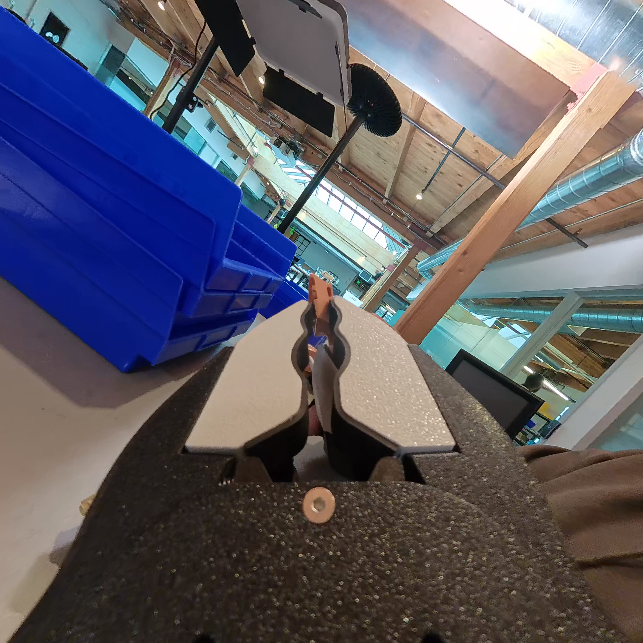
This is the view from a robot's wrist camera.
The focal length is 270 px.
the spot at pixel <292, 351> z-depth (centimetres) ... 9
camera depth of the spot at pixel <512, 226> (centimetres) ... 163
farther of the spot at pixel <416, 62> and the spot at pixel <480, 313> ... spot at pixel <480, 313>
farther from lens, the spot at pixel <482, 220> or the spot at pixel <413, 401> ... spot at pixel <482, 220>
